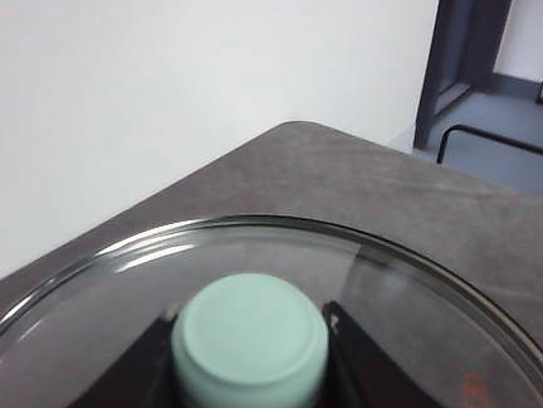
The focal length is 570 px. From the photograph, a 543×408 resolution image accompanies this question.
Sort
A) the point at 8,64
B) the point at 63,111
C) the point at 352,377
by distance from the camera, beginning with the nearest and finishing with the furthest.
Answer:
the point at 352,377 → the point at 8,64 → the point at 63,111

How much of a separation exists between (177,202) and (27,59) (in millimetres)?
285

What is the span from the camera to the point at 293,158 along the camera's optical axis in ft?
2.931

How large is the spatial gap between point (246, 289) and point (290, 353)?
0.68 inches

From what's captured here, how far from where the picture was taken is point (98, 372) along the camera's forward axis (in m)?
0.149

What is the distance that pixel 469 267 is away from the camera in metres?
0.685

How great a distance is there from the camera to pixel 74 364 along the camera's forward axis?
0.151m

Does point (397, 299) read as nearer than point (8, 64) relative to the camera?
Yes

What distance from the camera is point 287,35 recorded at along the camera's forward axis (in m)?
0.910

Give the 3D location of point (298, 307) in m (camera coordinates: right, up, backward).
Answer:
(0.005, -0.020, -0.110)

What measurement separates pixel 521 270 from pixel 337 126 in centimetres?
58.8

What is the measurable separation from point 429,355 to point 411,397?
7.2cm

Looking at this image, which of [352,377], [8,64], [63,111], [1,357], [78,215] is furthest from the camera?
[78,215]

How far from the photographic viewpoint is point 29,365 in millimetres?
149

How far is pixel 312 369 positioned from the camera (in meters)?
0.101

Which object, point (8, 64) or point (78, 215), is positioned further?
point (78, 215)

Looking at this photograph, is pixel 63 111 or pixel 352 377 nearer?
pixel 352 377

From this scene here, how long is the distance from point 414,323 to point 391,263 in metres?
0.020

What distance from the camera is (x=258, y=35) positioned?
2.783ft

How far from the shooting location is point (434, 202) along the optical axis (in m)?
0.805

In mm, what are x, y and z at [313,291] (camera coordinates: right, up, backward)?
(12, -26, -168)

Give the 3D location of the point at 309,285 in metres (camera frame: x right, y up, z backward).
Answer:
(0.011, -0.024, -0.170)

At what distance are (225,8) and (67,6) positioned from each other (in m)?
0.254
